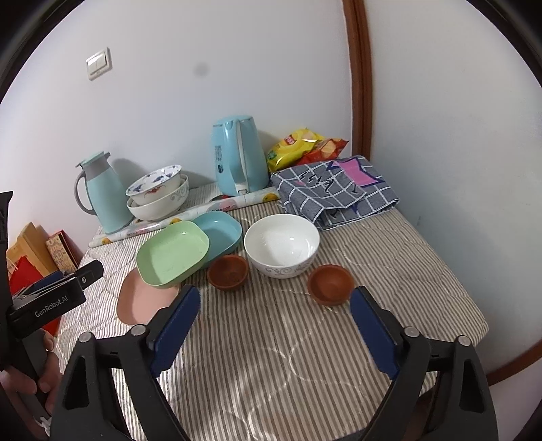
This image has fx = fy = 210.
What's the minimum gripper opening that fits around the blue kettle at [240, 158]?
12.7 cm wide.
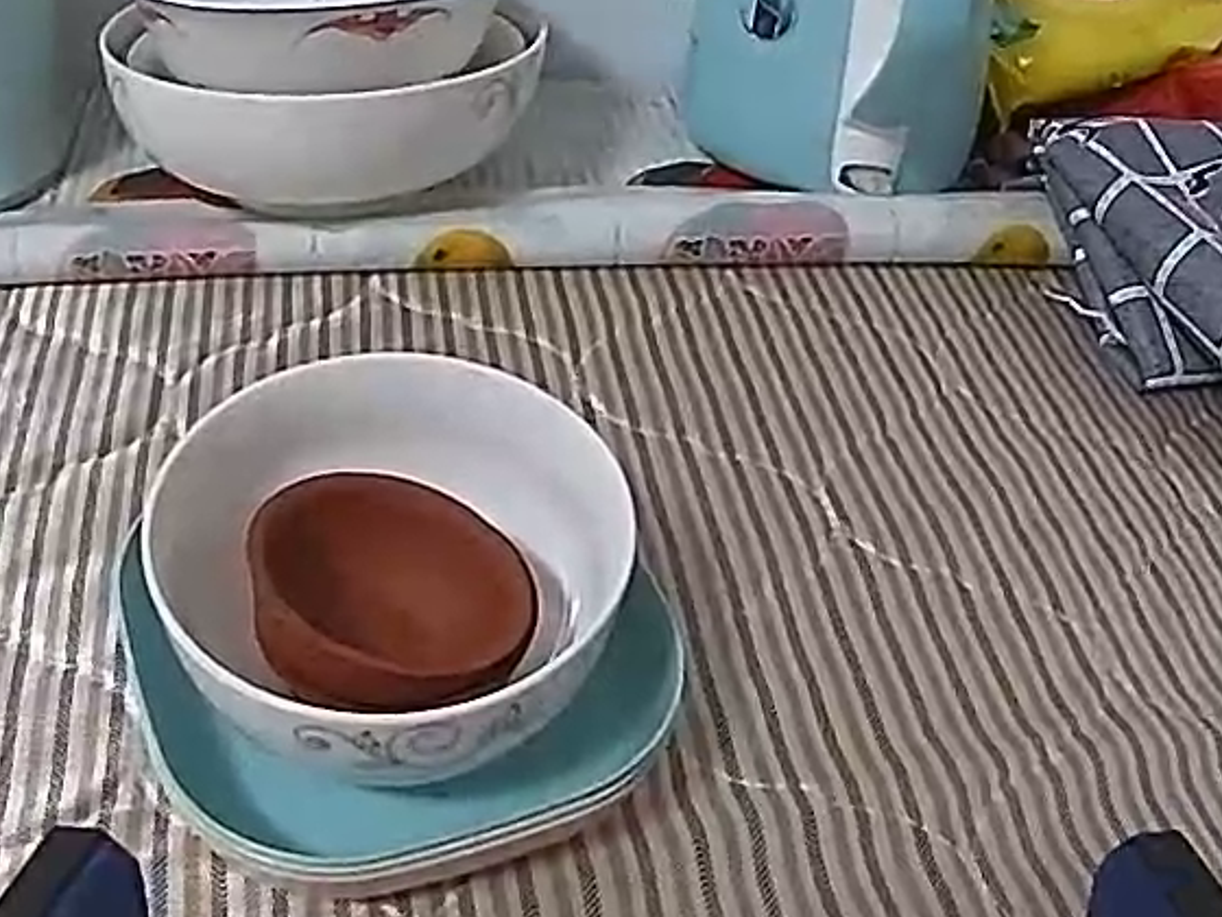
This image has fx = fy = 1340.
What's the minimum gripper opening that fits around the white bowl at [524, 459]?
12.0 cm wide.
